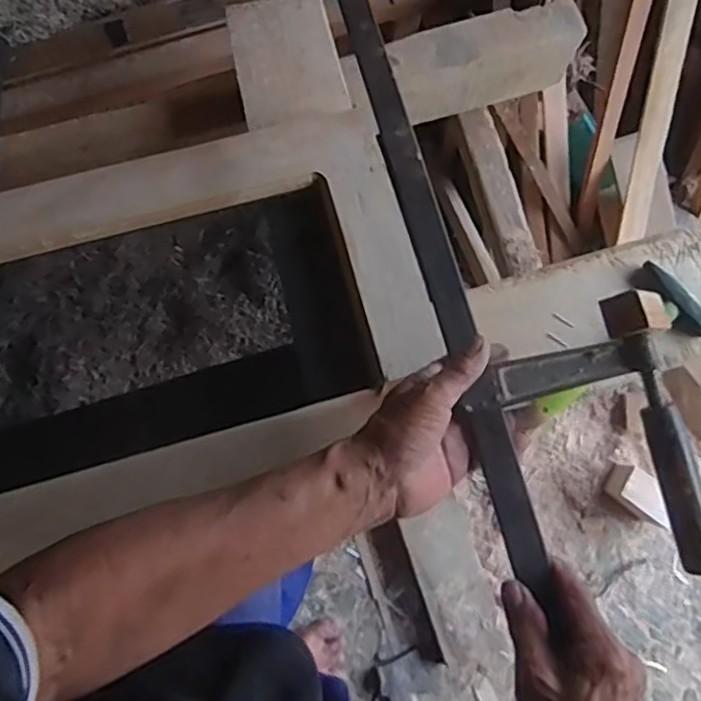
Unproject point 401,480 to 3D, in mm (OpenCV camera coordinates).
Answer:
(34, 80, 464)

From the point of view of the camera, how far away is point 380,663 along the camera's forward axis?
1.289m

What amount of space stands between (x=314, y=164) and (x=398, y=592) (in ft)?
2.978

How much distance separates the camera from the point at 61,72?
2.660ft

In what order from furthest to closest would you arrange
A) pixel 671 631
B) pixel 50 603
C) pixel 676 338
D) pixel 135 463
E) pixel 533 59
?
pixel 671 631, pixel 533 59, pixel 676 338, pixel 135 463, pixel 50 603

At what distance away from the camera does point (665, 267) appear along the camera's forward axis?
2.299 ft

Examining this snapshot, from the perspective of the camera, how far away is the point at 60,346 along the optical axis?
3.846 ft

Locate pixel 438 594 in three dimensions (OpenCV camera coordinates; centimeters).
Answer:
(15.5, 40.9, 127.4)

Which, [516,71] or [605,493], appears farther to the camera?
[605,493]

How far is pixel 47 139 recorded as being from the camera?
0.719 m

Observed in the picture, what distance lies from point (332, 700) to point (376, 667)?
0.526 meters

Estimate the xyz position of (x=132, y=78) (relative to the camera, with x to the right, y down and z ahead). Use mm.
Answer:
(-305, -383, 839)

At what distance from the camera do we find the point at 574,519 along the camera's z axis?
1.342 m

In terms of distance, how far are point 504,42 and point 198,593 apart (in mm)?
671

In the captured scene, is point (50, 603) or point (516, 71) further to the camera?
point (516, 71)

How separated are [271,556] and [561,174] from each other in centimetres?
93.5

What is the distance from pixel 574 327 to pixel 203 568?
456mm

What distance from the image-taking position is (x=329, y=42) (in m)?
0.679

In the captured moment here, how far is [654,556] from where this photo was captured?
1326 millimetres

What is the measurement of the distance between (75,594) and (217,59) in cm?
71.2

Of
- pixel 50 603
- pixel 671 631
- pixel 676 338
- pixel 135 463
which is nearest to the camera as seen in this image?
pixel 50 603

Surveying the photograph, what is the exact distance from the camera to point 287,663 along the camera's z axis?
1.832 ft
